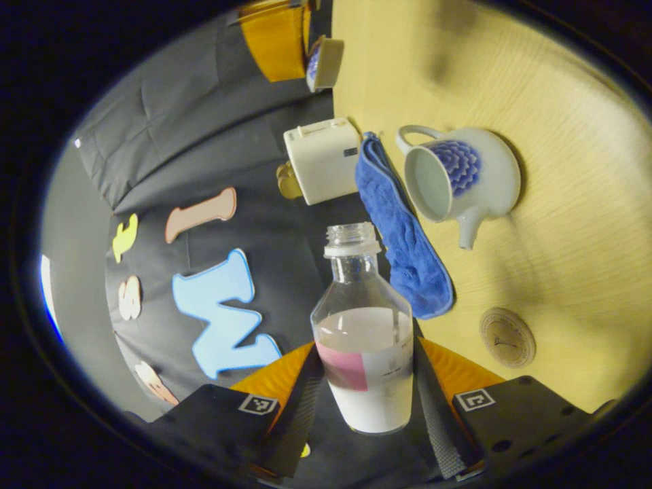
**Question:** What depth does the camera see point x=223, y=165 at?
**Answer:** Looks like 45.8cm.

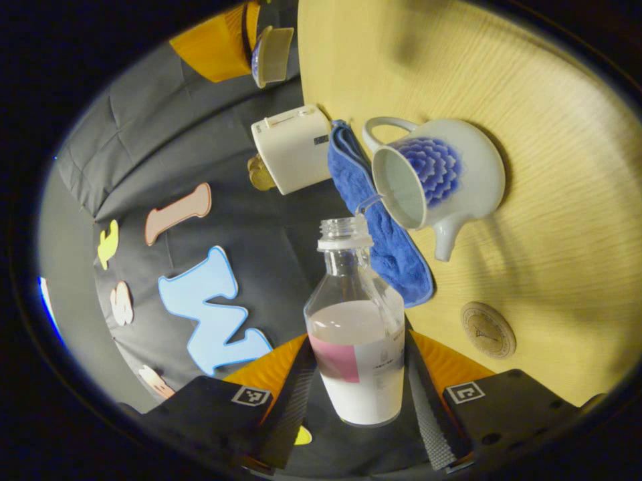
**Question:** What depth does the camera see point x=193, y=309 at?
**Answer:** Looks like 53.8cm.

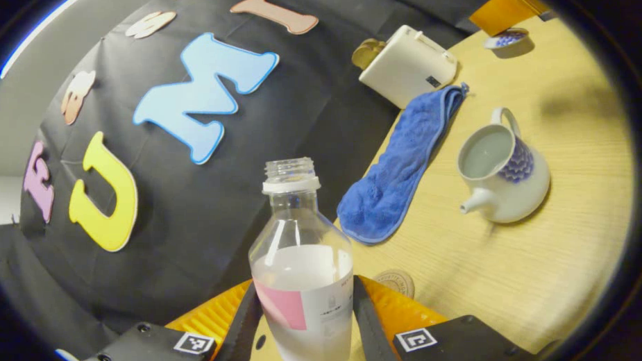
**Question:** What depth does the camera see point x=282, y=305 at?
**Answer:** Looks like 9.8cm.

